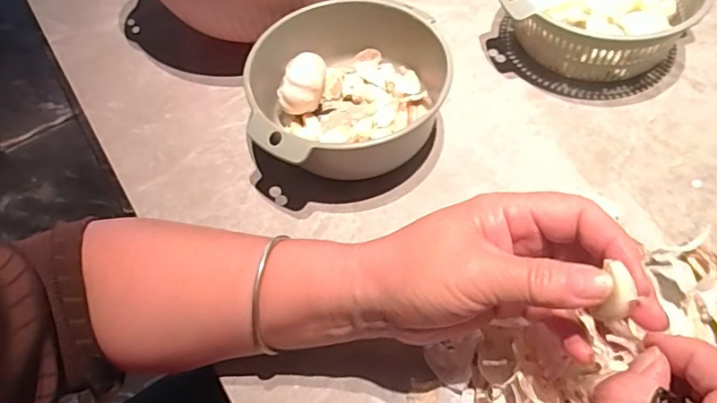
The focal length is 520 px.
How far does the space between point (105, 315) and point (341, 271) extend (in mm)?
155

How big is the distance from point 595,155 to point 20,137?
1524 millimetres

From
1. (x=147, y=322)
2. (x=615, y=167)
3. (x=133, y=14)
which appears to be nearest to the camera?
(x=147, y=322)

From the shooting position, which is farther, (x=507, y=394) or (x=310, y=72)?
(x=310, y=72)

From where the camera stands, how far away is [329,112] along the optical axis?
47.5 centimetres

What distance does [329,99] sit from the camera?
0.469 m

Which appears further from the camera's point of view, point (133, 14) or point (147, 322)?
point (133, 14)

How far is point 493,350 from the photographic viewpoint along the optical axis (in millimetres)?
344

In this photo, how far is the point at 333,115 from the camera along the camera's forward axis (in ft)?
1.558

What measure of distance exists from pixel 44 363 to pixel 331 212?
8.55 inches

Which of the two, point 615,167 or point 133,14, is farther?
point 133,14

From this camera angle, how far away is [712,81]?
463 millimetres

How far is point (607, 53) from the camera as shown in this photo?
42.8 cm

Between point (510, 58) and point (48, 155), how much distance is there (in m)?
1.361

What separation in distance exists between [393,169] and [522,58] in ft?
0.623

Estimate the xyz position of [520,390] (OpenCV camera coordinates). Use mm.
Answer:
(95, 111, 311)

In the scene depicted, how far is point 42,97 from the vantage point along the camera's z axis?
1524 millimetres

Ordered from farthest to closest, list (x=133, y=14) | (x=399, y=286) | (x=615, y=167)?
(x=133, y=14) → (x=615, y=167) → (x=399, y=286)

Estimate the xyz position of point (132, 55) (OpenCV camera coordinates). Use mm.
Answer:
(-235, -152, 534)

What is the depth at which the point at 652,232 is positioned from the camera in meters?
0.396

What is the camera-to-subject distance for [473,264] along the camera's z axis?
0.828ft

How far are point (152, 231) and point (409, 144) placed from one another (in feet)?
0.684

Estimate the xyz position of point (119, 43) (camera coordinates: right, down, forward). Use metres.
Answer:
(-0.255, -0.170, 0.548)
